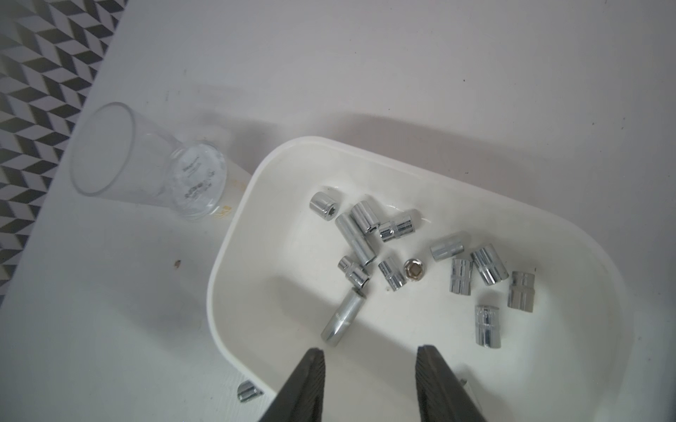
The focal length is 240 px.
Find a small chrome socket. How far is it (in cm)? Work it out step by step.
Position in the image: (353, 270)
Endpoints: (341, 259), (365, 283)
Span in the image = √((365 − 341)² + (283 − 259)²) = 34 px
Physical span ≈ 2.9 cm
Depth = focal length × physical span / span in the image = 240 × 2.9 / 34 = 20.5 cm
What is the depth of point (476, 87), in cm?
21.4
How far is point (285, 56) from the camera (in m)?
0.28
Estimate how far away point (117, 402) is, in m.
0.26
